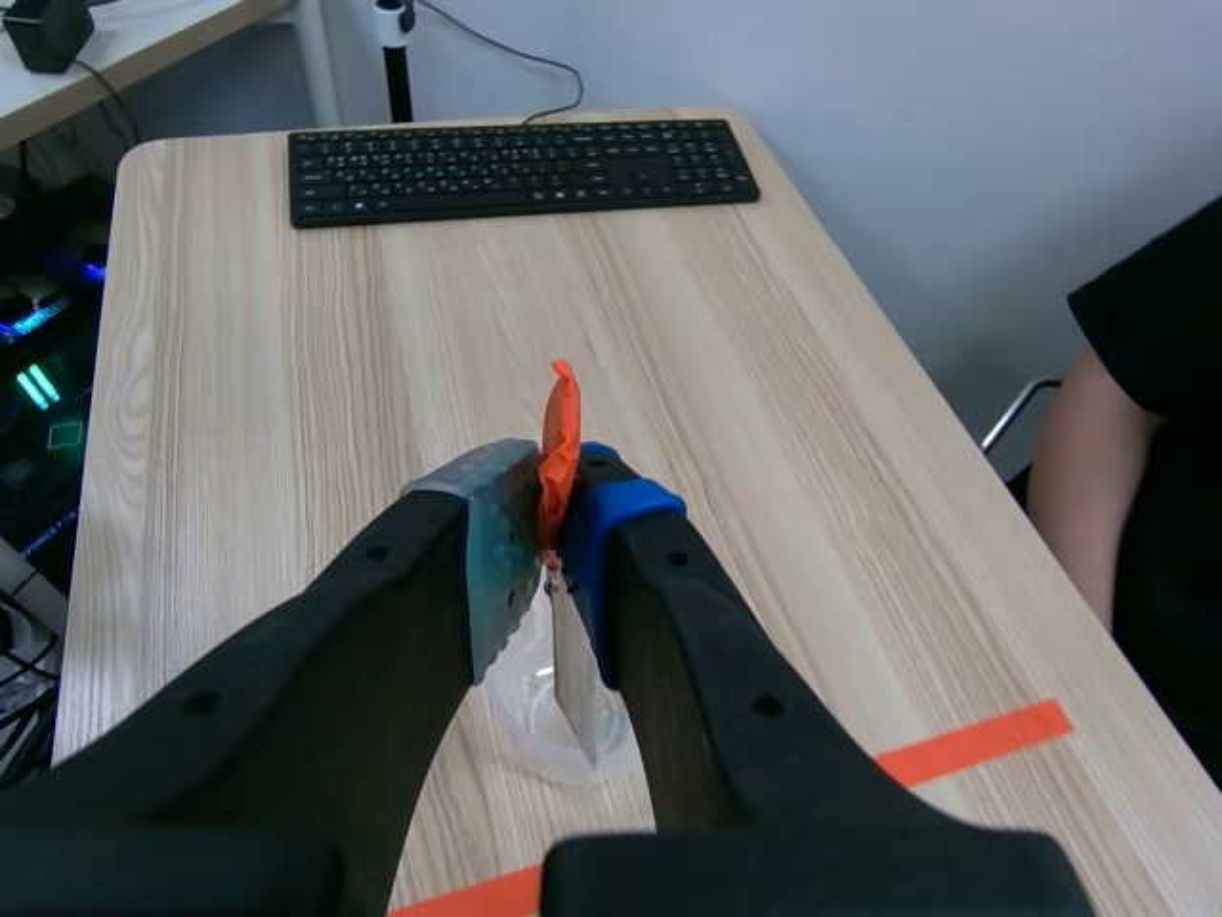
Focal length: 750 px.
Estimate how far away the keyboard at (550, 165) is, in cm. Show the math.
True size ≈ 41.6 cm
Opposite edges: (290, 181), (742, 155)
Size in pixels = √((742 - 290)² + (181 - 155)²) = 453 px
Depth = focal length × true size / size in pixels = 750 × 41.6 / 453 = 68.9 cm
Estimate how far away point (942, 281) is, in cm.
85.8
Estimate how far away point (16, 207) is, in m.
0.975
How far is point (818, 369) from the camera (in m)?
0.594
